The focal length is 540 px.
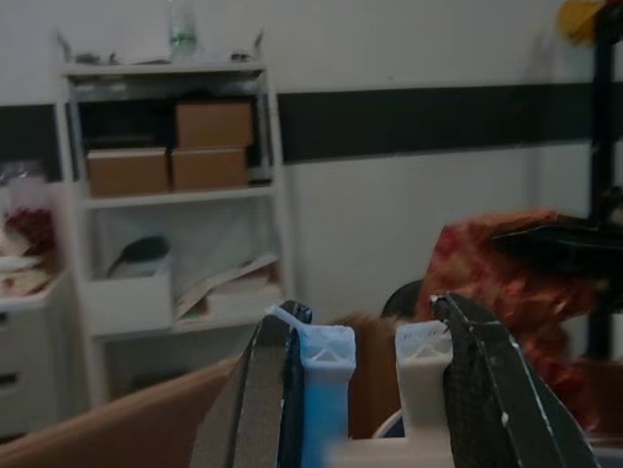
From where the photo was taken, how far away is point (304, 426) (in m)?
0.089

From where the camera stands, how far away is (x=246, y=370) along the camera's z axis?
8.0 centimetres

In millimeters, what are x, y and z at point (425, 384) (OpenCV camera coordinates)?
(20, 26, 93)

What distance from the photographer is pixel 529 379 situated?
7.4 centimetres

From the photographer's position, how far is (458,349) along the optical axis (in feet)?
0.289

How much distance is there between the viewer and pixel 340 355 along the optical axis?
0.094 meters

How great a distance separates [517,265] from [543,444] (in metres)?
0.240

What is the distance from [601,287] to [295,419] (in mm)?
267

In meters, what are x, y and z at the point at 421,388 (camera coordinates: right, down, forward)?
(0.019, 0.027, 0.093)

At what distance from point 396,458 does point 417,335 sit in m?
0.022

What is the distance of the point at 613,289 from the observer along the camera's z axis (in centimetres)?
29.3

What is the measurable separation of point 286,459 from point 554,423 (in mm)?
35

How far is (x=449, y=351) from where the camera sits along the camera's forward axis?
3.58 inches

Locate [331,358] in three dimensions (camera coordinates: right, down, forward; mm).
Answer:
(3, 21, 93)

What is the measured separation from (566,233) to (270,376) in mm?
250

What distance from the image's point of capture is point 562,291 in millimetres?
287

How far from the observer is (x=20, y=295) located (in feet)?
3.765
